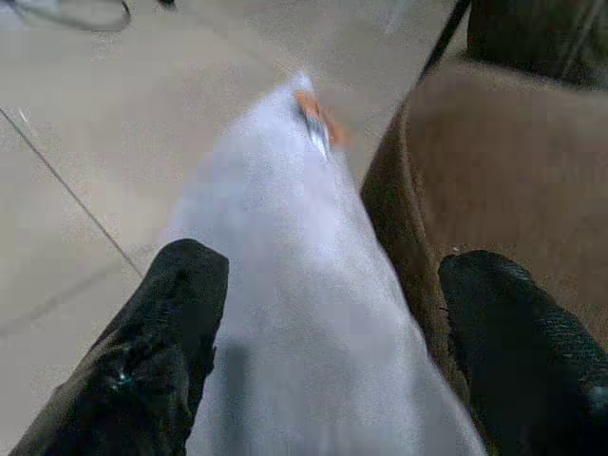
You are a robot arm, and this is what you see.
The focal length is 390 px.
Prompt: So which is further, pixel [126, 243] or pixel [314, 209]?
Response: Pixel [126, 243] sits farther back.

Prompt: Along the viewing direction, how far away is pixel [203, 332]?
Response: Looks like 3.0 inches.

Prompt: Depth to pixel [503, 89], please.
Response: Roughly 10.9 inches.

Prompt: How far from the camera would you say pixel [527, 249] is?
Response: Estimated at 7.1 inches.

